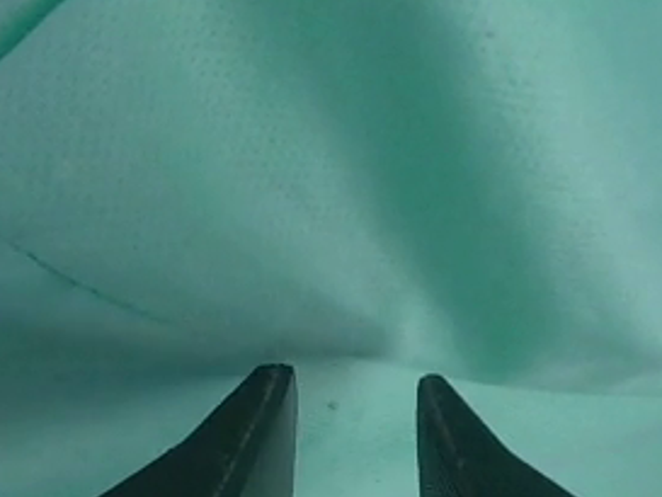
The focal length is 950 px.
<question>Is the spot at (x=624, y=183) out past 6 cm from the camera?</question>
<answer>yes</answer>
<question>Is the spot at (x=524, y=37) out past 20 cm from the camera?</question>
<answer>no</answer>
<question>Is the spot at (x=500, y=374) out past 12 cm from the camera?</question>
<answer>yes</answer>
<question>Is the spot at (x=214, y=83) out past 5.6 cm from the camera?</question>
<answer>yes</answer>
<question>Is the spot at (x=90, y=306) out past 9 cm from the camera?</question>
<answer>yes</answer>
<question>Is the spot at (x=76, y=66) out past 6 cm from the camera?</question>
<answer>yes</answer>
